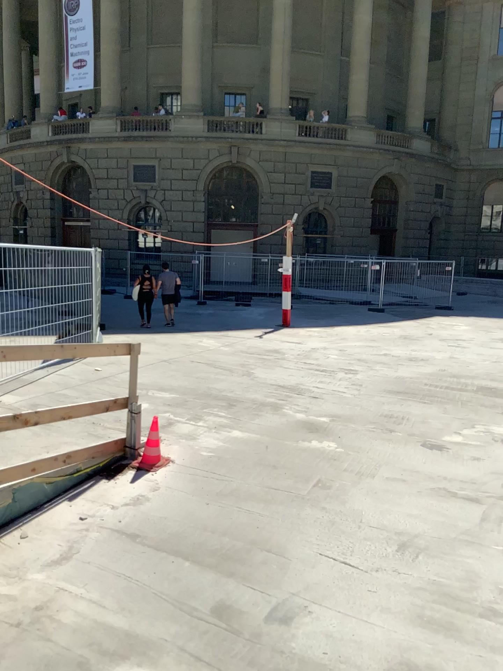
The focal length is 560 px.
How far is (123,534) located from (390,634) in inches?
80.6

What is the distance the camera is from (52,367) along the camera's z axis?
445cm

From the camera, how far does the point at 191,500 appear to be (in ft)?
15.2

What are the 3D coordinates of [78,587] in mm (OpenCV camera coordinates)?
(-1115, 1625, 3566)

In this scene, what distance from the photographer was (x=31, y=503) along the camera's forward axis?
448 centimetres

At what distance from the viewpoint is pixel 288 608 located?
3.35 metres

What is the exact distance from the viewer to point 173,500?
4.65 meters

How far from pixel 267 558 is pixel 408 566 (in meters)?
0.97

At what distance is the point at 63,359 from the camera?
4539 millimetres

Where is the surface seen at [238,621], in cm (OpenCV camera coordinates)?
(-8, 167, 322)

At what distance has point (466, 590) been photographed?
3.56 m

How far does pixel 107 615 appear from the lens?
3275 millimetres

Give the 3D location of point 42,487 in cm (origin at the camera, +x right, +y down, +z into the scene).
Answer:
(-173, 126, 457)

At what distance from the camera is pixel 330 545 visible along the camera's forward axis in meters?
4.03
